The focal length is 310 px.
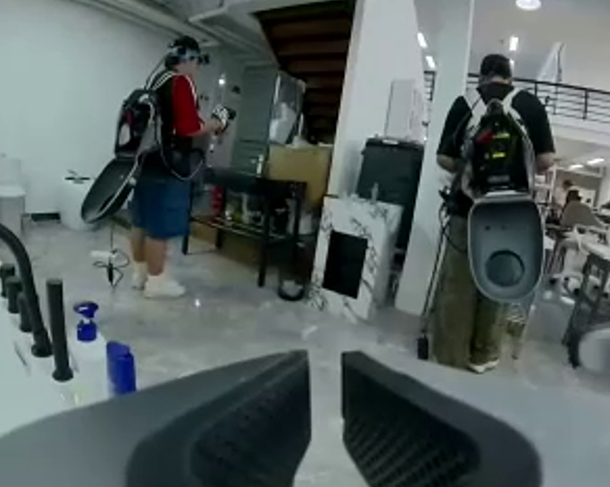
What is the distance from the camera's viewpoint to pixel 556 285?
2.81 metres

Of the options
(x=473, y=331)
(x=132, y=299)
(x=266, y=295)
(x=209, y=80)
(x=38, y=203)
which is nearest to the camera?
(x=473, y=331)

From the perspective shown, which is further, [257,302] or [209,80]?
[209,80]

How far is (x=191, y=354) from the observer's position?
1.56m

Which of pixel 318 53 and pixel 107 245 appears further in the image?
pixel 318 53

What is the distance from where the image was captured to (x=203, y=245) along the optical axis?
128.12 inches

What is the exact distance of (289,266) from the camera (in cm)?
289.6

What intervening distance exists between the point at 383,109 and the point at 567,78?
22.647 feet

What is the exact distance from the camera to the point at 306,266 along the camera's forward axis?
2923 mm

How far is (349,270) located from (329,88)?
3182 mm

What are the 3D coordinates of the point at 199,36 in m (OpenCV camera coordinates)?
(-1.528, -2.850, 3.750)

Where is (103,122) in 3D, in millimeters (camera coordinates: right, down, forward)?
(-2487, -1412, 3333)

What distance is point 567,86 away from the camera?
19.980 ft

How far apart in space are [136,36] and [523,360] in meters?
5.18

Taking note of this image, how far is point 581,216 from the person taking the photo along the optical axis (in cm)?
269.2

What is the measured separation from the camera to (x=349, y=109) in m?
2.70

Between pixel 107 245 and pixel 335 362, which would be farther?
pixel 107 245

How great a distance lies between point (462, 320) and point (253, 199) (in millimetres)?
2049

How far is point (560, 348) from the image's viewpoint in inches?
75.21

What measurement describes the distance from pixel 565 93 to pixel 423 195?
8068mm

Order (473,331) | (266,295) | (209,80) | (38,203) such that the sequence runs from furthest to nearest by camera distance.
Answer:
(209,80) > (38,203) > (266,295) > (473,331)

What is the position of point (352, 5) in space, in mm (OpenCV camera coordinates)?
(471, -2506, 2736)

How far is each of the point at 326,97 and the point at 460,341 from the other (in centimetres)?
396.7
